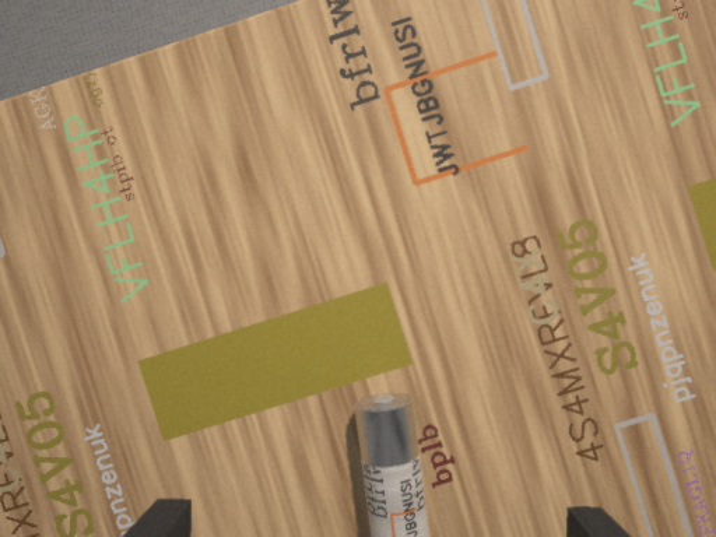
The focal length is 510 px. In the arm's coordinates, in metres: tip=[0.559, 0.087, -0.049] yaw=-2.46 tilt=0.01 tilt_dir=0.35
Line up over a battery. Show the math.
Battery: at (392, 466)
Spot straight below the gripper: (376, 482)
Offset right in the image: about 0.005 m
Offset up in the image: about 0.006 m
Image right, in the arm's axes = (cos(yaw), sin(yaw)) = (cos(-2.46), sin(-2.46)) = (-0.777, -0.630)
Image up, in the arm's axes = (-sin(yaw), cos(yaw)) = (0.630, -0.777)
Move = offset right * image right + offset up * image up = 0.005 * (-0.777, -0.630) + 0.006 * (0.630, -0.777) = (0.000, -0.008) m
New position = tip + move = (0.559, 0.087) + (0.000, -0.008) = (0.559, 0.079) m
Length of the move = sqrt(0.000^2 + (-0.008)^2) = 0.008 m
Lined up before the move (within 0.02 m)? 0.008 < 0.02, so yes
